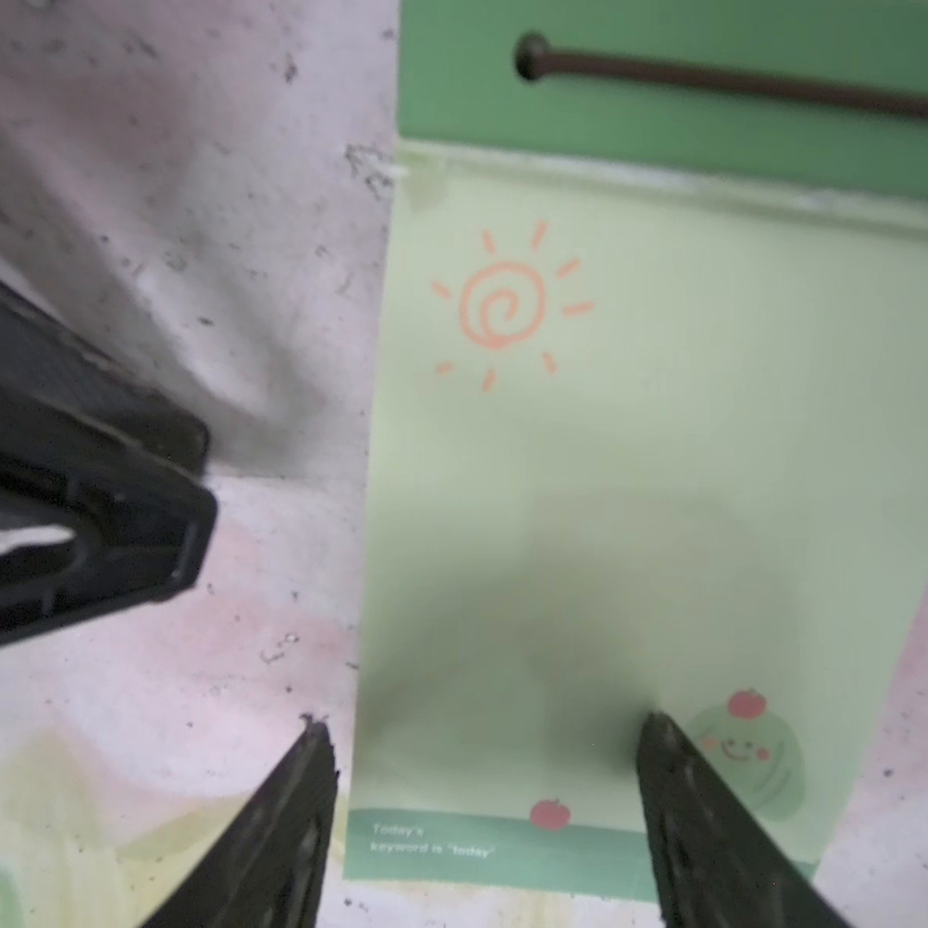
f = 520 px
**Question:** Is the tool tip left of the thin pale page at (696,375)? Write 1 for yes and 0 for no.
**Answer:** 1

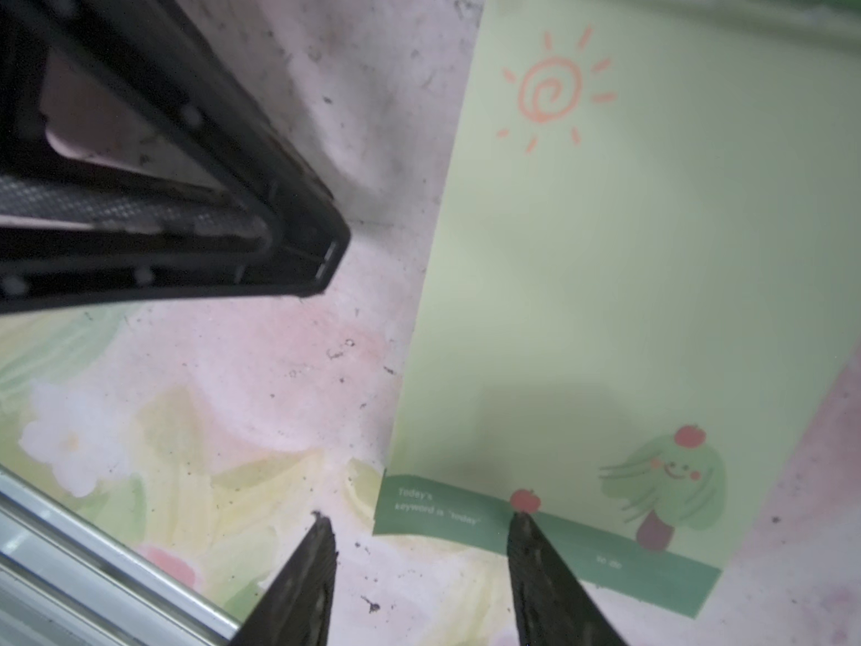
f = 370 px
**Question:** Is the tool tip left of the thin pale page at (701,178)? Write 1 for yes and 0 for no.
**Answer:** 1

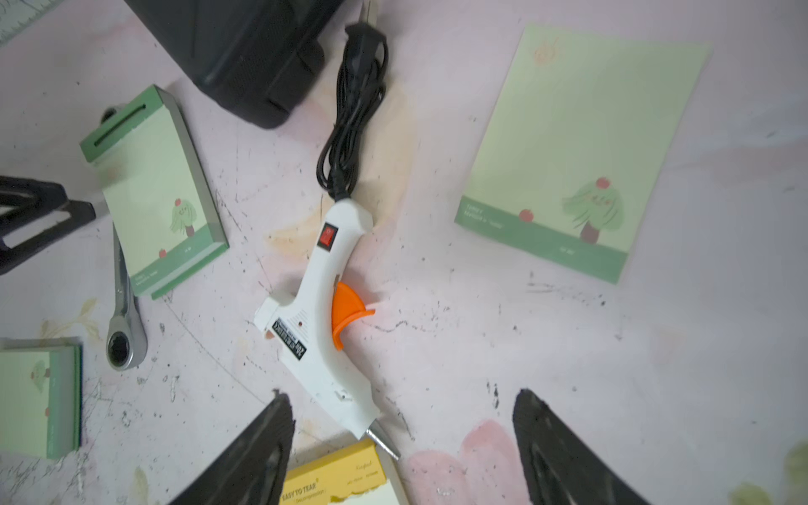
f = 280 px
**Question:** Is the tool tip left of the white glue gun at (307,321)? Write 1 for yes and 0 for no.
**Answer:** 0

